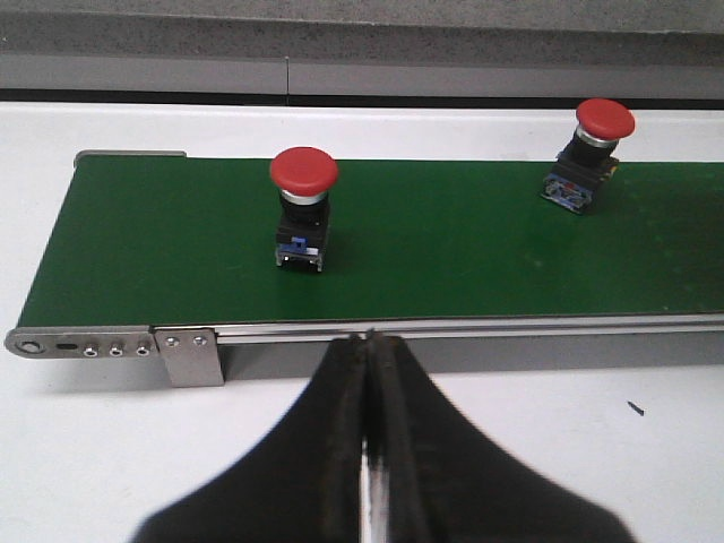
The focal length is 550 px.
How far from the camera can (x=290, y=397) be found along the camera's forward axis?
0.372 meters

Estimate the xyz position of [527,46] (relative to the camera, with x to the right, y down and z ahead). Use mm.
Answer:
(162, -196, 548)

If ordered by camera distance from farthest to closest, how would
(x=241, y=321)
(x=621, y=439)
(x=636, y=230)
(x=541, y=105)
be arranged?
(x=541, y=105) > (x=636, y=230) > (x=621, y=439) > (x=241, y=321)

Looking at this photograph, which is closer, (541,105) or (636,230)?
(636,230)

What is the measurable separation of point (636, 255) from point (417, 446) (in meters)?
0.359

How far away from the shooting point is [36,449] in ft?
1.103

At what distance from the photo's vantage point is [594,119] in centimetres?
36.1

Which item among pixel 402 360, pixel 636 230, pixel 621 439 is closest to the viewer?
pixel 402 360

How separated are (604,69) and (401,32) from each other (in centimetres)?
22.1

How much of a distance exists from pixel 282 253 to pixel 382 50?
0.288 metres

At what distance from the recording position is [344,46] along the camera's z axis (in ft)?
1.760

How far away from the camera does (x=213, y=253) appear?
0.358 metres

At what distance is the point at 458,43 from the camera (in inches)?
21.27

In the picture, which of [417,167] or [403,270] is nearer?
[403,270]

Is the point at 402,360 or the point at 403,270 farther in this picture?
the point at 403,270

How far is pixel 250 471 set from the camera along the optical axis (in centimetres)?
6.9

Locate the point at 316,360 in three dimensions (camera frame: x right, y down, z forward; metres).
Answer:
(-0.033, 0.081, 0.392)

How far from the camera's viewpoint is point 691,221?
0.409 metres

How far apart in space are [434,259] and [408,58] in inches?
10.55

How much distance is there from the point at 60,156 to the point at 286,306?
304mm

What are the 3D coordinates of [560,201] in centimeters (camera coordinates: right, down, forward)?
(14.5, -3.2, 40.8)

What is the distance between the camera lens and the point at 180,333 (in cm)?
32.2

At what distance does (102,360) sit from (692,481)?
1.289ft
